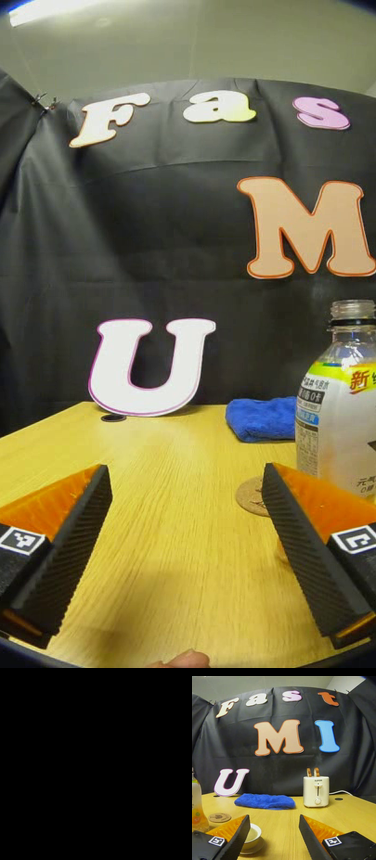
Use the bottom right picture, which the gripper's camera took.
Depth difference? the spot at column 260, row 786 vs. the wooden tabletop at pixel column 356, row 814.
a. 0.483 m b. 0.864 m c. 0.270 m
a.
Please tell me the depth of the spot at column 278, row 745 as seen from the camera.
a. 1.141 m b. 0.752 m
b.
distance from the spot at column 243, row 754 to the wooden tabletop at pixel column 356, row 814?
a. 0.254 m b. 0.136 m c. 0.475 m d. 0.886 m
d.
